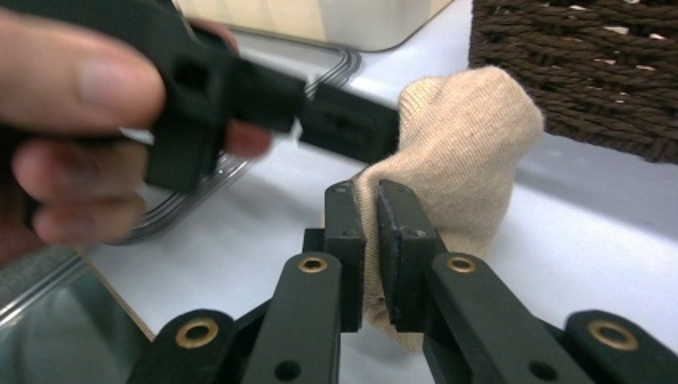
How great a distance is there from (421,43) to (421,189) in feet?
0.650

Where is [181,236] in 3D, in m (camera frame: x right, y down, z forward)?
(-0.073, 0.020, 0.162)

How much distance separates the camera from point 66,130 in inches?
3.44

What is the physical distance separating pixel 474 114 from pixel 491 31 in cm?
9.0

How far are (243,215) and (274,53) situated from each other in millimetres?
168

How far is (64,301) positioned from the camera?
282 mm

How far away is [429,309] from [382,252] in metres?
0.019

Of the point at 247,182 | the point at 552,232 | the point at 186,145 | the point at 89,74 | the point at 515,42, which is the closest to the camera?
the point at 89,74

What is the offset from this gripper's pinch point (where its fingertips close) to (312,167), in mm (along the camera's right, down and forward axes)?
(-22, -21, 68)

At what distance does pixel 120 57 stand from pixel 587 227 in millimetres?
163

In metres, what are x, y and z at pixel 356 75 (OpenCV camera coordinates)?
(0.014, -0.080, 0.236)

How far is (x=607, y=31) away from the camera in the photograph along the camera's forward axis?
0.430ft

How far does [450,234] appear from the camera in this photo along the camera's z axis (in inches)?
3.96

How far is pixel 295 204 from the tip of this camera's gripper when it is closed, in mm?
60

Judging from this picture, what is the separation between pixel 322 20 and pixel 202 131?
0.189 meters

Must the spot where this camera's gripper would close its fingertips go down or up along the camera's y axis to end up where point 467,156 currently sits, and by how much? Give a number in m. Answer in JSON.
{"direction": "up", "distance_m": 0.018}

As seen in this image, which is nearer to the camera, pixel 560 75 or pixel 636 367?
pixel 636 367

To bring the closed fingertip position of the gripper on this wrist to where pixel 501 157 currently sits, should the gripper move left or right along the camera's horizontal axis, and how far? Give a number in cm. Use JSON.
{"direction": "right", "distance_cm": 3.5}

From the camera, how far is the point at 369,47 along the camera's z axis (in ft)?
0.824

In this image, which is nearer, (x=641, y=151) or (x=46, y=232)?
(x=46, y=232)

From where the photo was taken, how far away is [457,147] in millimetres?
91

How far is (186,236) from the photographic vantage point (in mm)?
161

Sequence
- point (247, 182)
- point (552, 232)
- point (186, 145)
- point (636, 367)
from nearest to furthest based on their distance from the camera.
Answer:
point (636, 367), point (186, 145), point (552, 232), point (247, 182)

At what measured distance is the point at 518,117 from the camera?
0.092 metres

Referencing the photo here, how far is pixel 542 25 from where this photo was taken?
0.468 feet

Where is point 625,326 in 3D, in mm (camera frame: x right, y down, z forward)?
(48, 22, 57)

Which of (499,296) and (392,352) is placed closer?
(499,296)
